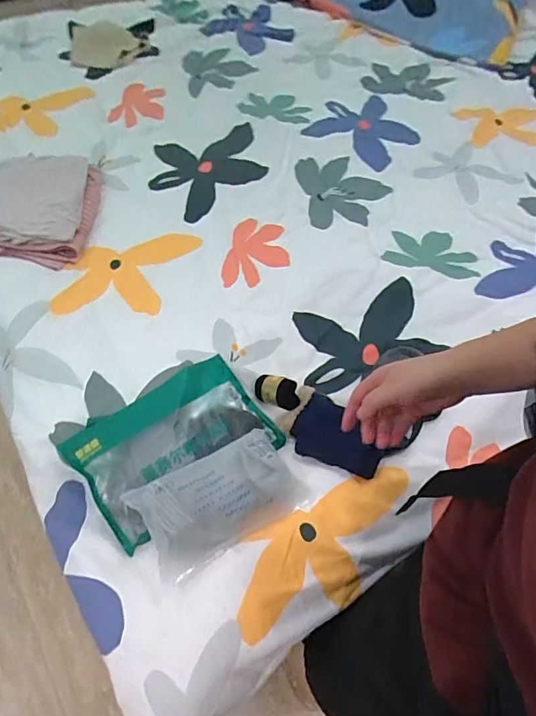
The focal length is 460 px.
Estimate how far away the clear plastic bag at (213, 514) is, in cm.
62.8
